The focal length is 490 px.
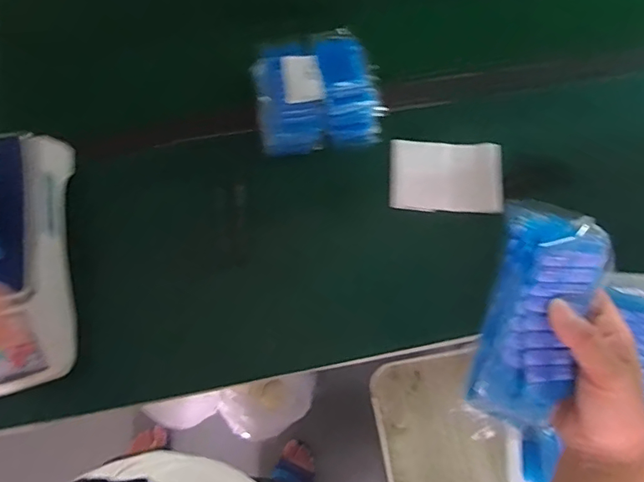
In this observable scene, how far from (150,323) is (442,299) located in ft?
1.248

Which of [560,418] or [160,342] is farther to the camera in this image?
[160,342]

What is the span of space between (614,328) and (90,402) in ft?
1.872

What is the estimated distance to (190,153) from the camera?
0.702 m

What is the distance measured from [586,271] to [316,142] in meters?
0.426

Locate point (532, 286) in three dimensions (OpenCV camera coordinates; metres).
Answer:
(0.143, 0.031, 0.328)

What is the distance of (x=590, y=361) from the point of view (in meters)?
0.318

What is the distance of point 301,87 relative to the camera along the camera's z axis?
691 millimetres

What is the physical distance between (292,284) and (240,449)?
31.05 inches

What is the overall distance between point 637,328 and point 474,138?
35.3cm

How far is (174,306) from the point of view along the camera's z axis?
64.2 centimetres

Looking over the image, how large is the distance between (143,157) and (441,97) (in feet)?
1.479

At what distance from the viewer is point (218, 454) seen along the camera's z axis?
1272mm

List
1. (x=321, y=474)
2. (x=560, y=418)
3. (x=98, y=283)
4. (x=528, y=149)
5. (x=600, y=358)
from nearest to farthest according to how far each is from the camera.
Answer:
(x=600, y=358)
(x=560, y=418)
(x=98, y=283)
(x=528, y=149)
(x=321, y=474)

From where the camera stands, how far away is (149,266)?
2.120 feet

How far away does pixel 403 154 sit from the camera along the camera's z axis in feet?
2.271

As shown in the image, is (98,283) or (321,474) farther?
(321,474)

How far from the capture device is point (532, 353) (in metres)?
0.332

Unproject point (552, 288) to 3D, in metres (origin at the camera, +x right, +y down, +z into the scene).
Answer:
(0.159, 0.032, 0.331)

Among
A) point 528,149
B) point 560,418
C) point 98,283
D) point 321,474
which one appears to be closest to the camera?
point 560,418

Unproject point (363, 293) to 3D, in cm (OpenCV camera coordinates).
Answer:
(5.8, 7.2, 67.8)

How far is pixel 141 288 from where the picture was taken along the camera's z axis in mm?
639

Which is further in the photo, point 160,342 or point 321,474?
point 321,474
